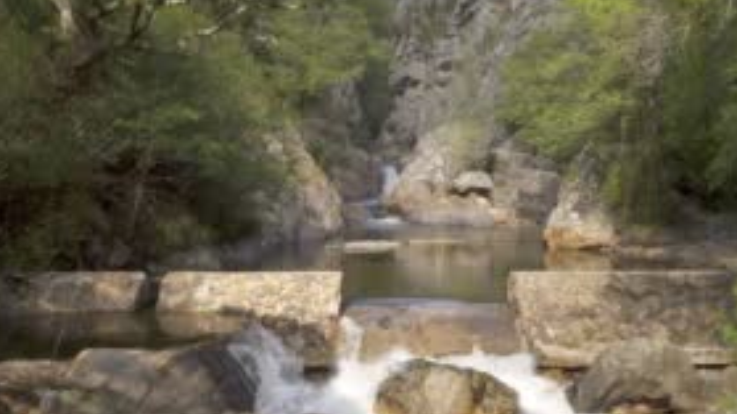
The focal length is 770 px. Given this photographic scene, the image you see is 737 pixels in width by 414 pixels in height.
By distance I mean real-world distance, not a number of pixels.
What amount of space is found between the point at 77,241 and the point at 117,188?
2.49m

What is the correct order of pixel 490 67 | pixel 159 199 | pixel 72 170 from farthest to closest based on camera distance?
pixel 490 67
pixel 159 199
pixel 72 170

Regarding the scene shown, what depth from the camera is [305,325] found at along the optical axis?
13643 millimetres

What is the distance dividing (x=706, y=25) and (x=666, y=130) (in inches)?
308

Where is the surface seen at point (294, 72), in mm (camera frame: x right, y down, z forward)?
(-3743, -6762, 39609)

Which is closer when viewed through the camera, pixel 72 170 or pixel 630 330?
pixel 630 330

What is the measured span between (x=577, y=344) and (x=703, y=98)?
13.5m

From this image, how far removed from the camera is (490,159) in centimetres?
4388

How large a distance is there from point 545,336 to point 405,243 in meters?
15.8

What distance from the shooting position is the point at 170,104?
20.2 meters

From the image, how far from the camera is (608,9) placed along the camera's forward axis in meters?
19.6

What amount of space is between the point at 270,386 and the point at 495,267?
39.5 feet

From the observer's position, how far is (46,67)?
1871cm

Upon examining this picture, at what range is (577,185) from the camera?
29159 mm

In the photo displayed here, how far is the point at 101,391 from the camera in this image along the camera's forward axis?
9712mm

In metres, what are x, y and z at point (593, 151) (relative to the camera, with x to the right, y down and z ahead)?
(8.31, -2.00, 28.70)

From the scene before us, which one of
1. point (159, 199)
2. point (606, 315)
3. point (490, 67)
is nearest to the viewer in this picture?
point (606, 315)

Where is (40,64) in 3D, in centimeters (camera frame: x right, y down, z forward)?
(-784, -338, 1870)

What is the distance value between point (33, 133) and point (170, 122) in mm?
4018

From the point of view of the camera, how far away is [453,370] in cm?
1122

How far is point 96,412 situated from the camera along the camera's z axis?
9333 millimetres

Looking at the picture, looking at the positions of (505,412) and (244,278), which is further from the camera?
(244,278)

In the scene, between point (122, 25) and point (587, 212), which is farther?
point (587, 212)
